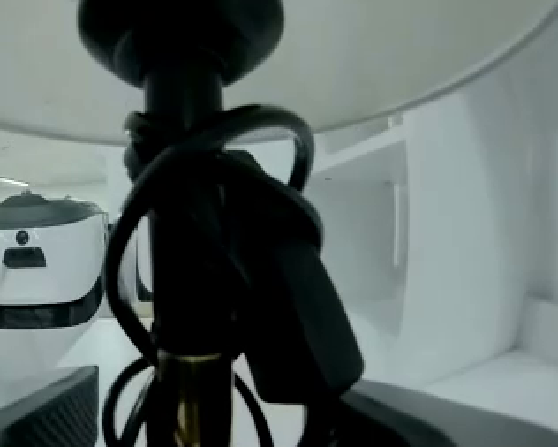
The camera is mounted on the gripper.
Q: What distance is there between pixel [412, 170] and pixel [2, 318], in mm? Roughly is fine. Return JSON.
A: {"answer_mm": 1236}
Q: What's the straight distance from pixel [421, 311] over to pixel [48, 250], in mm? Roughly is fine. Return JSON.
A: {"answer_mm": 1056}
Q: How far off is pixel [421, 311] from whoever took this picture, in mm? Roughly is fine. Return JSON.
A: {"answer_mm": 240}
Q: Compute the depth of pixel [30, 327] in camera coordinates. Answer in mm. Roughly is fine. Return JSON.
A: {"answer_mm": 658}
Q: Is pixel [2, 318] nearer the camera than pixel [412, 170], or is it the reverse? Return JSON.
A: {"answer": "pixel [412, 170]"}
